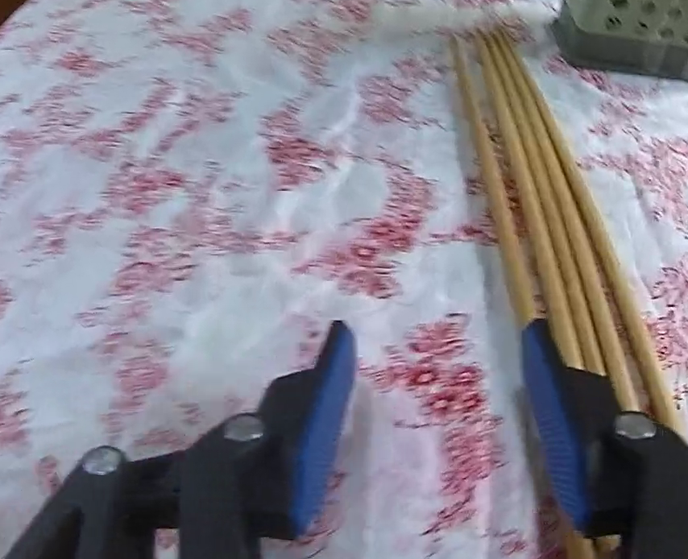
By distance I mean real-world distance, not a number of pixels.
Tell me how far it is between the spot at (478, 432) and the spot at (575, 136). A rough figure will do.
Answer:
Roughly 15 centimeters in a straight line.
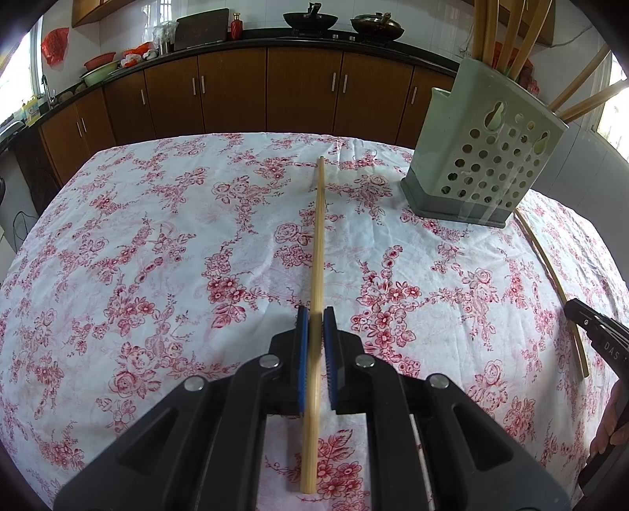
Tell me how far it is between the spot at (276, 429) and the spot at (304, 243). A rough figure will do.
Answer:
Roughly 12 centimeters in a straight line.
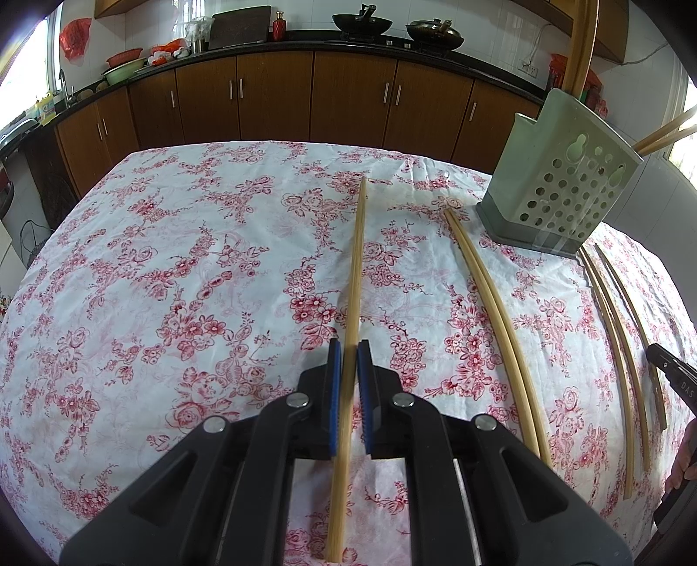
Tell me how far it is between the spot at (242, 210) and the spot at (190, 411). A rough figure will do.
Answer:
Roughly 15 centimeters in a straight line.
